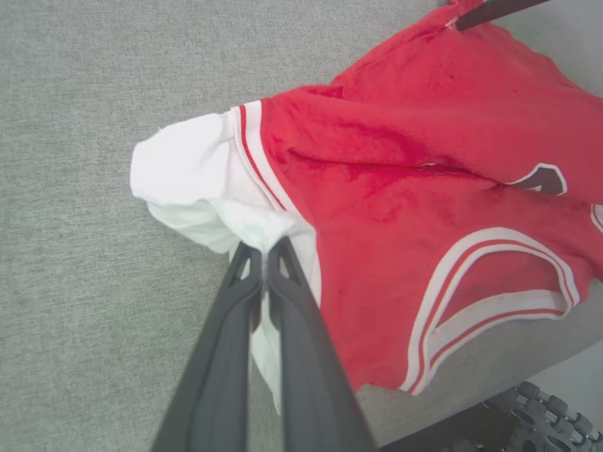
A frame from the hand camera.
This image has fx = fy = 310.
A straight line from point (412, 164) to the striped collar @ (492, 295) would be 4.3 inches long.
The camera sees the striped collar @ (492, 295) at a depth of 8.7 inches.
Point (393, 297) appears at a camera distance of 7.1 inches.
